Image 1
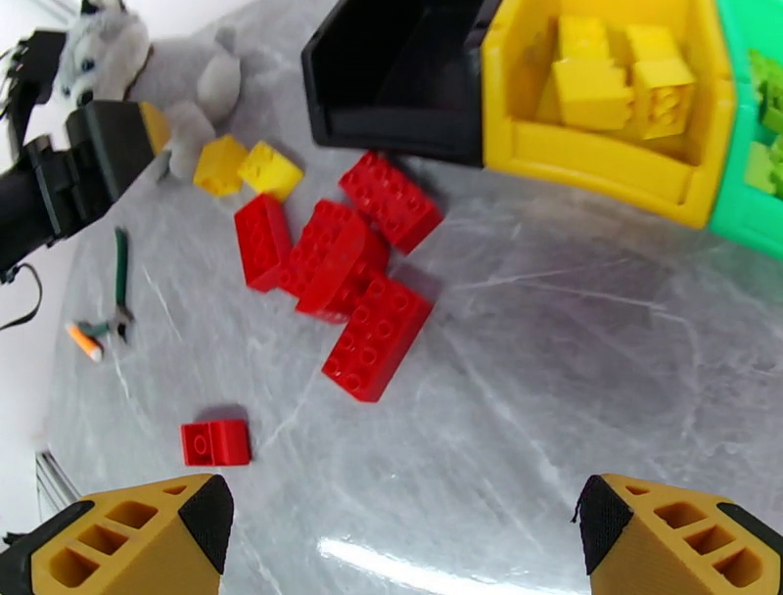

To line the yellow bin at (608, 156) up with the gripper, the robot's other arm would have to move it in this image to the left.
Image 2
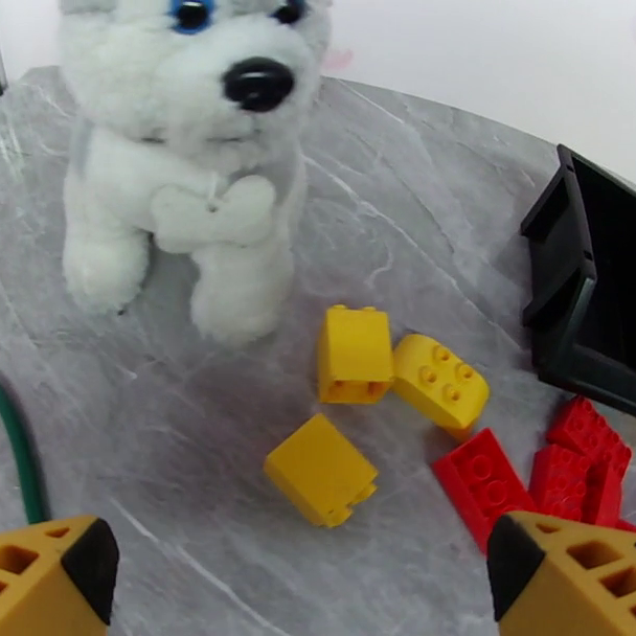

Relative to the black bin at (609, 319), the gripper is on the left.
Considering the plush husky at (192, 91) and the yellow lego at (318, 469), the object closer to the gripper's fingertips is the yellow lego.
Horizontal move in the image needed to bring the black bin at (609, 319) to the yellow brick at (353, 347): left.
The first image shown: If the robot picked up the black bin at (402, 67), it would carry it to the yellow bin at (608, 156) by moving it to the right in the frame.
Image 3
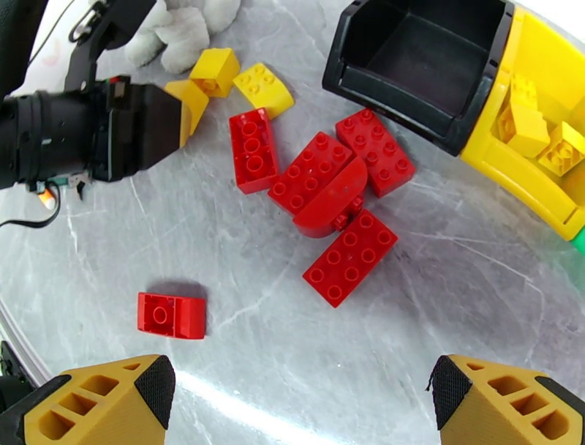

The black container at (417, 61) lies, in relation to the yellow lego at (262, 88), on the right side of it in the image.
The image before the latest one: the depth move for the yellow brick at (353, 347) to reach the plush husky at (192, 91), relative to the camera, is closer
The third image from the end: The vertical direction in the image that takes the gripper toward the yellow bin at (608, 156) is up.
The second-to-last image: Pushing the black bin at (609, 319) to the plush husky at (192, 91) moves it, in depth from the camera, closer
